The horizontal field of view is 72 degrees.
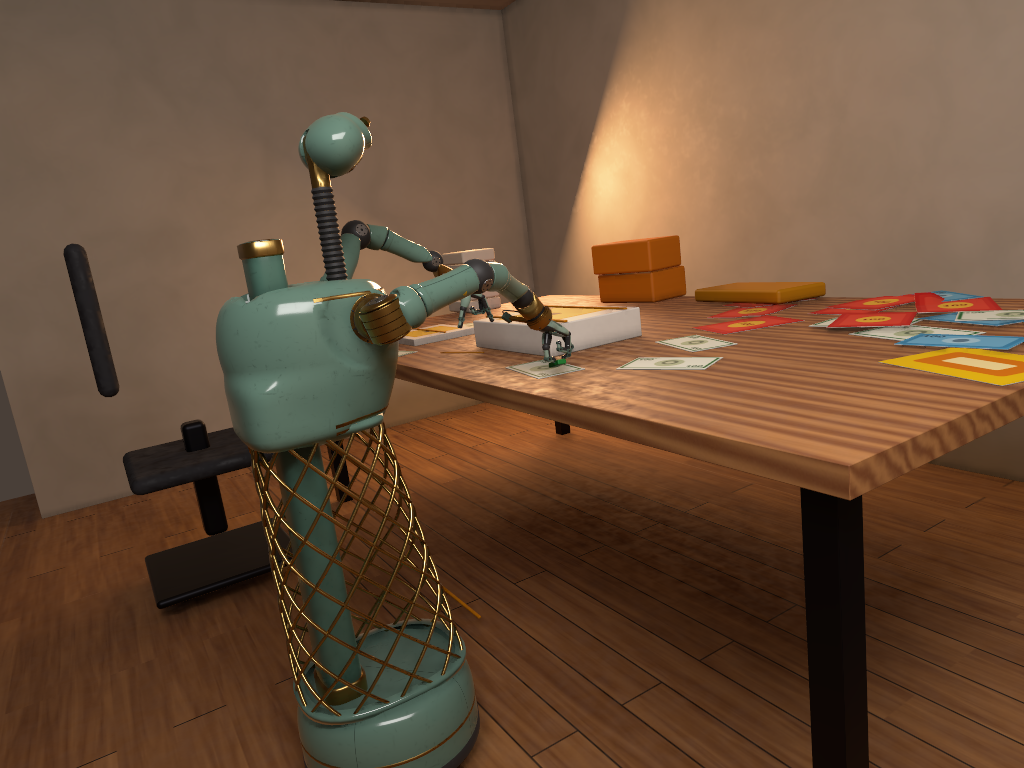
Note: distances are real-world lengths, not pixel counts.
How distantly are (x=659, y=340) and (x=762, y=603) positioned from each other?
0.81m

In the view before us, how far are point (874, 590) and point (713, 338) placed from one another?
34.20 inches

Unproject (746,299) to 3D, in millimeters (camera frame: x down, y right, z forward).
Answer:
(-300, 833, 2500)

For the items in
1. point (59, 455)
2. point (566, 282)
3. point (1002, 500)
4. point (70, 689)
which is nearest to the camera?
point (70, 689)

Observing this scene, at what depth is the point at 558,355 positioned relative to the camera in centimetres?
198.2

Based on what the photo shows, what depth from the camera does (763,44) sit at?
3096 mm

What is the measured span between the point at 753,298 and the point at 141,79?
10.732 feet

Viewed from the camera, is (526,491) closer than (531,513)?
No

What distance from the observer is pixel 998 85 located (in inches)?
93.81

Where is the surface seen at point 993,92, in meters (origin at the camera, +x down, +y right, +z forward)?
(-0.994, 1.642, 2.399)

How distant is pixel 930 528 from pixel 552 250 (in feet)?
9.89

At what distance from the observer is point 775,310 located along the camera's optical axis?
7.489 ft

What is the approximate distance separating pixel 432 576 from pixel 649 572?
99.9cm

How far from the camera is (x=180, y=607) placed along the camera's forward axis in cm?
245.9

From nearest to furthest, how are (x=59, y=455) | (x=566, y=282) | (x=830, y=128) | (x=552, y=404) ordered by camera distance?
(x=552, y=404), (x=830, y=128), (x=59, y=455), (x=566, y=282)

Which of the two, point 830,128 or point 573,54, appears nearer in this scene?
point 830,128

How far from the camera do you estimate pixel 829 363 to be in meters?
1.49

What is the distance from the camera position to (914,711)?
5.028ft

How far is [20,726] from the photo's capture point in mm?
1894

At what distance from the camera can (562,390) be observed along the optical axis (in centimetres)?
155.6

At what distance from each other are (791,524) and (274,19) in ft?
12.28

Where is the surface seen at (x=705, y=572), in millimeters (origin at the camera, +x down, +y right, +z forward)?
(599, 615, 2235)
